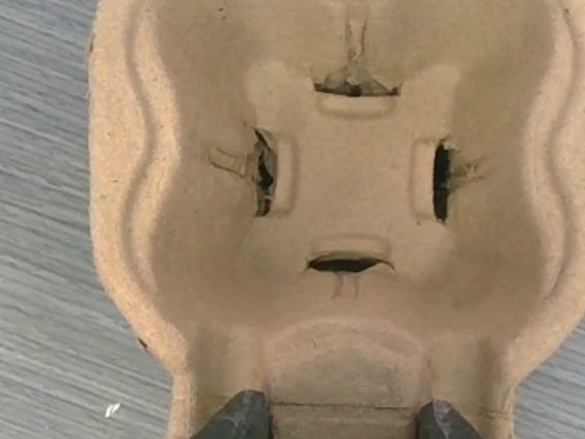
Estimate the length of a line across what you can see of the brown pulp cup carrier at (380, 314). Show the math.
Real size: about 9.3 cm
Edge pixels: (127, 317), (582, 312)
Apparent size = sqrt((582 - 127)^2 + (317 - 312)^2) = 455 px
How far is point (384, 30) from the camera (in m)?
0.17
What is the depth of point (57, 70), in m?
0.22
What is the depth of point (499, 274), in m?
0.16
